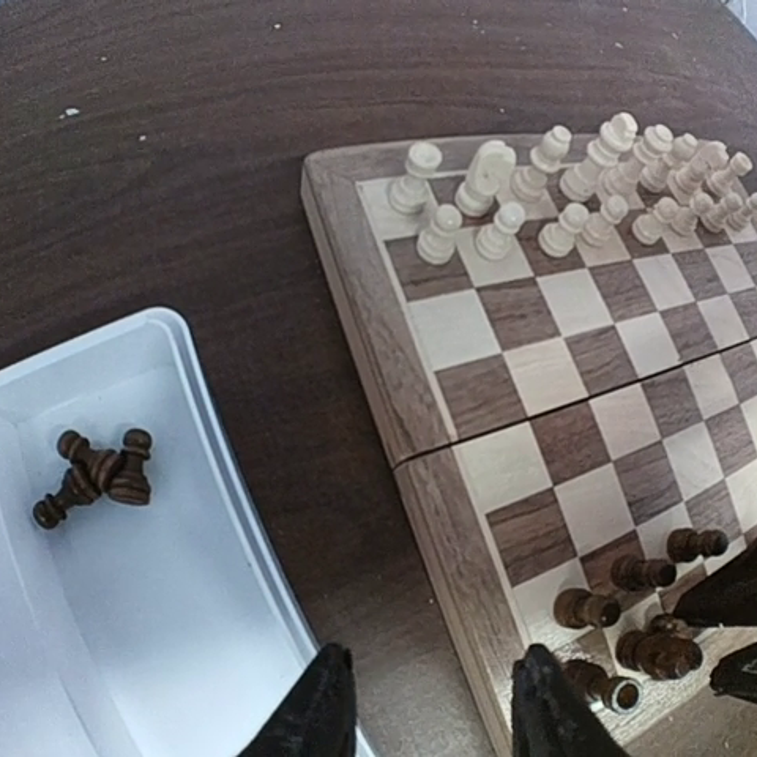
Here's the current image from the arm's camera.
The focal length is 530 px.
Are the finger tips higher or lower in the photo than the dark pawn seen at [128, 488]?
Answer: Lower
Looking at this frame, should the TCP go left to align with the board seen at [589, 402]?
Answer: No
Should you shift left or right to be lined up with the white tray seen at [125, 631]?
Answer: Left
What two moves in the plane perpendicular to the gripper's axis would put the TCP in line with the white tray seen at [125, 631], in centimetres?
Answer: 11.5 centimetres to the left / 6.1 centimetres down
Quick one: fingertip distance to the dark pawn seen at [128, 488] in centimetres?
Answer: Approx. 13.2 centimetres
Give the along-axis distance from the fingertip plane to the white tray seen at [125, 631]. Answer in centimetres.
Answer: Approx. 4.7 centimetres
